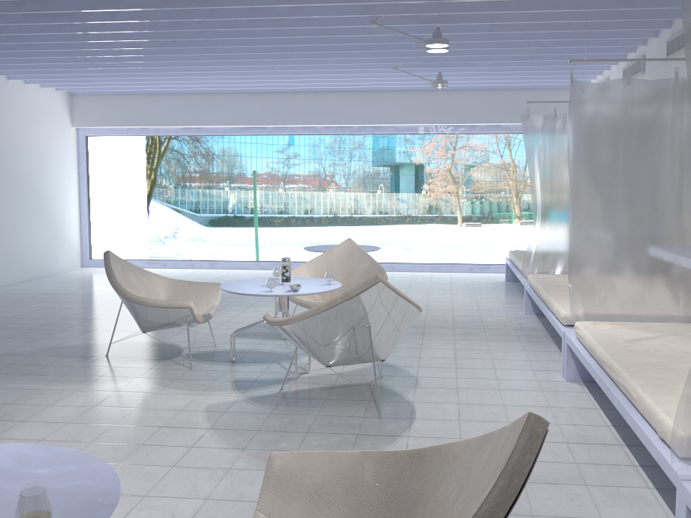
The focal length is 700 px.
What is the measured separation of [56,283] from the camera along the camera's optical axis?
8693 millimetres

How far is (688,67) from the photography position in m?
2.08

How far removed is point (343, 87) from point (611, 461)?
7104 millimetres

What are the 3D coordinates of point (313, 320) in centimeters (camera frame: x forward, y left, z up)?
(372, 17, -33)

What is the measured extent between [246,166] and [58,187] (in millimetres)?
2967

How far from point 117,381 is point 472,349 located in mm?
2484

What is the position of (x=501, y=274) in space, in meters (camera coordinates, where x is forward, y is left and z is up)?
(9.33, -2.09, -0.21)

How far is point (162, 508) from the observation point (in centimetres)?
271

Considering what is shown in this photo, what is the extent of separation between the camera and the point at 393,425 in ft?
11.8

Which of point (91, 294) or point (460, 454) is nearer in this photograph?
point (460, 454)

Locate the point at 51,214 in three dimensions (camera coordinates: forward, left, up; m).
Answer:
(9.51, 3.92, 0.60)

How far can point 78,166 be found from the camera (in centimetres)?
1016

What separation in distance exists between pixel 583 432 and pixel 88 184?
854 centimetres

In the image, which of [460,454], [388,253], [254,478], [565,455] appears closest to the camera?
[460,454]

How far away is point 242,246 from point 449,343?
6.80 m

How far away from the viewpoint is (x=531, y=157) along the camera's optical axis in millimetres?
6456

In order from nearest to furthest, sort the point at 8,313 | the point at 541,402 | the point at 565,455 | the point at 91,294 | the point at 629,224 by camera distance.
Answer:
the point at 565,455 → the point at 541,402 → the point at 629,224 → the point at 8,313 → the point at 91,294

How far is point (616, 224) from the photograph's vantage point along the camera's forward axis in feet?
14.0

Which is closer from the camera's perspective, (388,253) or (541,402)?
(541,402)

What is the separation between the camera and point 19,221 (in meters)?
8.80

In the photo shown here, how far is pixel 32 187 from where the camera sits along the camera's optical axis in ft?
29.7

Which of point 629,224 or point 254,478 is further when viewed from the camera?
point 629,224

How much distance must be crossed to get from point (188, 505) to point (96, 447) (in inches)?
32.7
